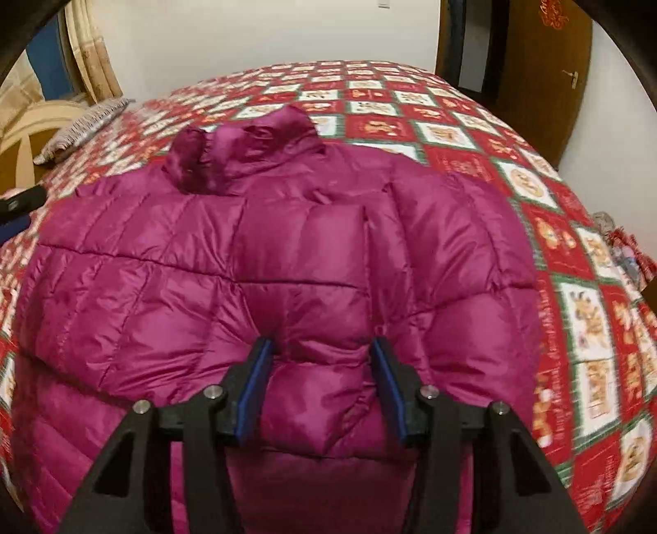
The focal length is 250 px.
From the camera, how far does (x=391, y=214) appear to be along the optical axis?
6.00 inches

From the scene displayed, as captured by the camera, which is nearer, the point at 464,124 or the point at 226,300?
the point at 226,300

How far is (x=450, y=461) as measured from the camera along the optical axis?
46mm

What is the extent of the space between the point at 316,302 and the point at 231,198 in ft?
0.346

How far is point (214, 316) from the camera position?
0.422 feet

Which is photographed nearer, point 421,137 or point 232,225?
point 232,225

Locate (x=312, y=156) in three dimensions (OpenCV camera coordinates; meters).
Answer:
(-0.010, -0.112, 0.210)

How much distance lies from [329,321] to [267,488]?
0.286 ft

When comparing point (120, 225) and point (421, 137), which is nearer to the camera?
point (120, 225)

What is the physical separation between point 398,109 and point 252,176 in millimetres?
294

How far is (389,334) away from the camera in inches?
4.95

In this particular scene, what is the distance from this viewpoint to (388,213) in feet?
0.503

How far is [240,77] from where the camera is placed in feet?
1.867

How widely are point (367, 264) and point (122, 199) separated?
23.5 centimetres

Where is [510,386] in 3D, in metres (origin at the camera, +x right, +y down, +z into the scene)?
(0.091, 0.052, 0.090)

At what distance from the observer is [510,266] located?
4.89 inches

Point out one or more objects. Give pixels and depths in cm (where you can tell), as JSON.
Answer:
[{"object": "magenta jacket", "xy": [263, 267], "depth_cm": 13.4}, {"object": "red checked quilt", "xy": [472, 135], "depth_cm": 28.7}, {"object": "door", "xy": [546, 61]}]

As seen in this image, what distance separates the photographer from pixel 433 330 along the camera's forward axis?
117 mm
